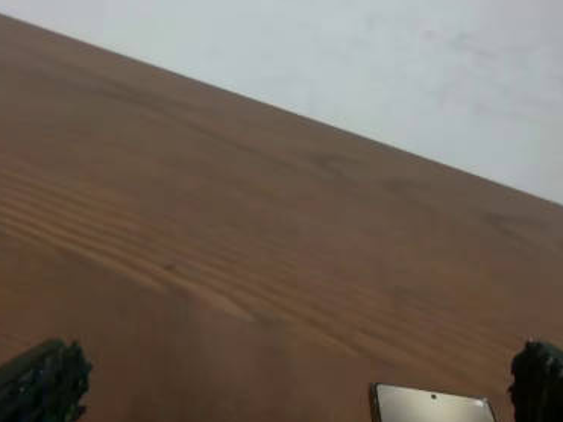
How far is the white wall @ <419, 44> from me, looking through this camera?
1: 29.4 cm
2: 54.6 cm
2
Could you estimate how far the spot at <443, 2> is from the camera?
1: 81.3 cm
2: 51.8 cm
2
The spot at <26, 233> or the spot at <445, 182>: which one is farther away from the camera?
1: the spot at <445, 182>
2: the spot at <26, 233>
1
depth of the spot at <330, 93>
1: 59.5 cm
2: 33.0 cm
1
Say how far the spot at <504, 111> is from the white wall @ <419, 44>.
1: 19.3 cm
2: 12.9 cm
2
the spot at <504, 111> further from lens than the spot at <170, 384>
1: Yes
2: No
1
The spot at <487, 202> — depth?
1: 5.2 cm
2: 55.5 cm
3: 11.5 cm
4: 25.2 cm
2
